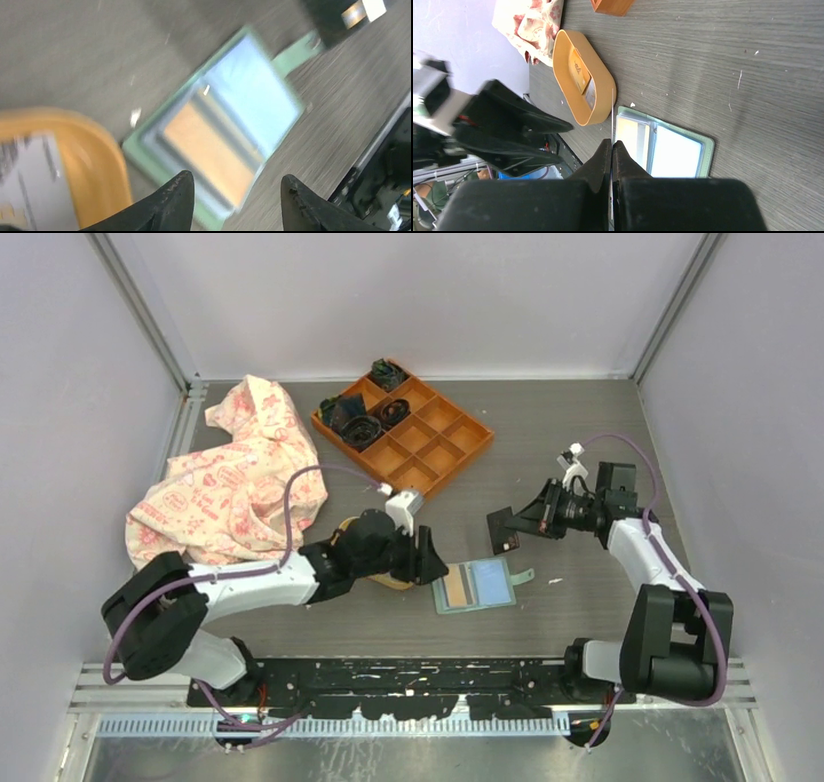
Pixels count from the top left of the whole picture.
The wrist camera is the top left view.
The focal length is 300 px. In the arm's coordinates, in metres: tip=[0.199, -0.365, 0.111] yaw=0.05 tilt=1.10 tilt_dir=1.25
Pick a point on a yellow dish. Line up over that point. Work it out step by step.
Yellow dish: pixel (104, 157)
Where the gripper would land: (165, 178)
Offset right in the image ≈ -0.046 m
Offset up in the image ≈ 0.013 m
Image right, in the arm's axes = (cos(yaw), sin(yaw)) = (cos(0.05), sin(0.05)) = (0.999, 0.050)
Image up, in the arm's axes = (-sin(yaw), cos(yaw)) = (-0.050, 0.999)
Move = offset right * image right + offset up * image up = -0.046 * (0.999, 0.050) + 0.013 * (-0.050, 0.999) = (-0.047, 0.011) m
Goal = tip + move = (0.199, -0.365) + (-0.047, 0.011) = (0.152, -0.354) m
Distance to move = sqrt((-0.047)^2 + 0.011^2) = 0.048 m
Lined up before the move (within 0.02 m)? 0.048 >= 0.02, so no
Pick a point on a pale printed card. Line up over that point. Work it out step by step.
Pale printed card: pixel (1, 177)
Where the gripper would land: (165, 178)
Offset right in the image ≈ -0.099 m
Offset up in the image ≈ 0.001 m
Image right, in the arm's axes = (cos(yaw), sin(yaw)) = (cos(0.05), sin(0.05)) = (0.999, 0.050)
Image up, in the arm's axes = (-sin(yaw), cos(yaw)) = (-0.050, 0.999)
Move = offset right * image right + offset up * image up = -0.099 * (0.999, 0.050) + 0.001 * (-0.050, 0.999) = (-0.099, -0.004) m
Goal = tip + move = (0.199, -0.365) + (-0.099, -0.004) = (0.100, -0.369) m
Distance to move = sqrt((-0.099)^2 + (-0.004)^2) = 0.099 m
Lined up before the move (within 0.02 m)? 0.099 >= 0.02, so no
